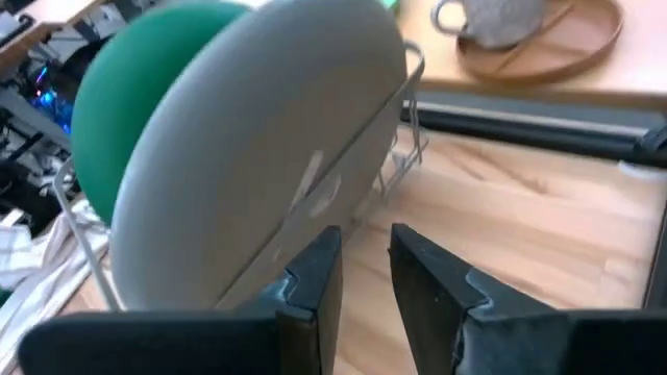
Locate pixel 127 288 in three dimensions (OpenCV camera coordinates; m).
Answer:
(-0.098, 0.046, 0.159)

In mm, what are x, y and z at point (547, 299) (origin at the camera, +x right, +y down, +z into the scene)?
(174, 88, 270)

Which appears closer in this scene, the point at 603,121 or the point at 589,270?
the point at 589,270

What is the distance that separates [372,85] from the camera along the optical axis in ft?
0.695

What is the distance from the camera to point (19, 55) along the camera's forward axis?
1881 millimetres

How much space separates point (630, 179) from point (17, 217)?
0.912 meters

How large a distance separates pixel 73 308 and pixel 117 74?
1.431ft

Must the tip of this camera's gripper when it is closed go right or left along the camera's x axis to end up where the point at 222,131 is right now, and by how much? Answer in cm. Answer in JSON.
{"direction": "left", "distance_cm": 5.8}

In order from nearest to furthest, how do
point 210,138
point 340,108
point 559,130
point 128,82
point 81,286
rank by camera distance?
point 210,138
point 340,108
point 128,82
point 559,130
point 81,286

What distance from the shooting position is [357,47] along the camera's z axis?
7.20 inches

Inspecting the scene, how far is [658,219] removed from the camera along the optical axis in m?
0.273

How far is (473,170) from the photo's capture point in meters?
0.368

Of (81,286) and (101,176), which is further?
(81,286)

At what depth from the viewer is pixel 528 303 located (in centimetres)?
6.1

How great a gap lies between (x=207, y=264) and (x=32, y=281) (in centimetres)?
55.5

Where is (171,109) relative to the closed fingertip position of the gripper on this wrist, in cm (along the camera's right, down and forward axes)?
(-7.3, -5.0, 2.2)

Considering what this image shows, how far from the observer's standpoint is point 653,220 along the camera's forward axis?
0.897ft

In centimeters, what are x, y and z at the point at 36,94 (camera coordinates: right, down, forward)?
(-220.6, -72.0, 248.8)

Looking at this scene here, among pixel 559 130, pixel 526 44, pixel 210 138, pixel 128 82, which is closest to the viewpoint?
pixel 210 138

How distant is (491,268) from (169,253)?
0.265 metres

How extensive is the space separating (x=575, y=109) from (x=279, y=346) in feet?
1.504

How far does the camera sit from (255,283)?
230 mm

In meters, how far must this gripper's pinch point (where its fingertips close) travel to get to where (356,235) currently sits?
0.269

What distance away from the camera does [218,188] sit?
0.506 ft

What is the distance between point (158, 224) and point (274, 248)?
0.091 m

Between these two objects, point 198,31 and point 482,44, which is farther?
point 482,44

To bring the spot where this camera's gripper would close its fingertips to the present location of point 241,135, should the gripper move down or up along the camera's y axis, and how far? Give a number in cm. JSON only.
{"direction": "up", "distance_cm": 4.3}
